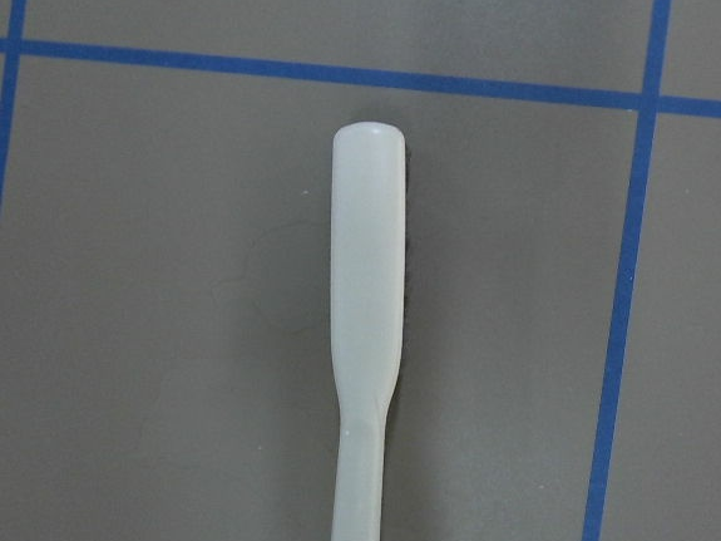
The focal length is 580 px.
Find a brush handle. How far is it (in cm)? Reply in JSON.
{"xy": [360, 458], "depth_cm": 30.4}
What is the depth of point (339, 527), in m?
0.302
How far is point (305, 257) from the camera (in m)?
0.359
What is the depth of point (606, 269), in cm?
34.1
